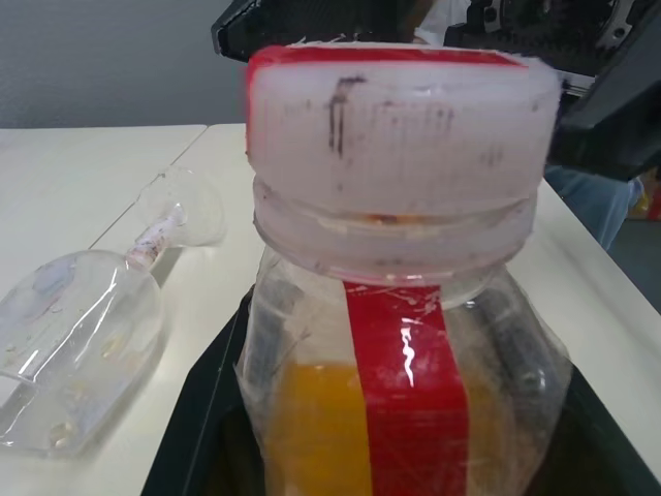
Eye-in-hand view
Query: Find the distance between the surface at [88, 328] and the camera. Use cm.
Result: About 21.7 cm.
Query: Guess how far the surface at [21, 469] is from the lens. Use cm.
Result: About 17.9 cm.
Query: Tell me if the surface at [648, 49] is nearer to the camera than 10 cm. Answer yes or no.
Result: Yes.
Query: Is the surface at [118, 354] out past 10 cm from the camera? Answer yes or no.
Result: Yes.
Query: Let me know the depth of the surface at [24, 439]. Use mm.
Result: About 189 mm.
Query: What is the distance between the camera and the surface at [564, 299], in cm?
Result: About 25.4 cm.
